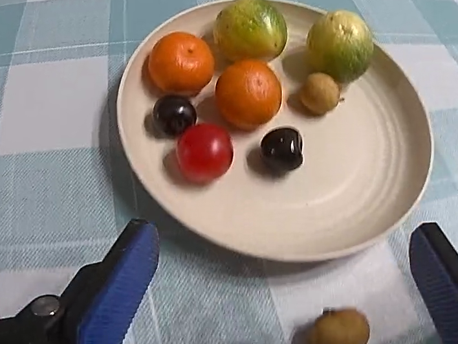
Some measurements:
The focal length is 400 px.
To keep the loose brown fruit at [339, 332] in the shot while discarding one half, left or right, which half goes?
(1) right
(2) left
(2)
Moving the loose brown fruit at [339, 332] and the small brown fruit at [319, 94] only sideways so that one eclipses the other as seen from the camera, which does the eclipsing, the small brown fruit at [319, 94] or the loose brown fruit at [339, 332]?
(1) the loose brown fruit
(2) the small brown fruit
(1)
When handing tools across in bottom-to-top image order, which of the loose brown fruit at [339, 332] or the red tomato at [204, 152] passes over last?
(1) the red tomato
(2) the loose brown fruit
(1)
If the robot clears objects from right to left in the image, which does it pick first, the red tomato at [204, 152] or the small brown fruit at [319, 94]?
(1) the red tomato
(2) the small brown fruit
(2)
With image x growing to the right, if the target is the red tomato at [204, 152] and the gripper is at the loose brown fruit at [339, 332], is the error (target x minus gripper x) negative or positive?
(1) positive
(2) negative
(2)
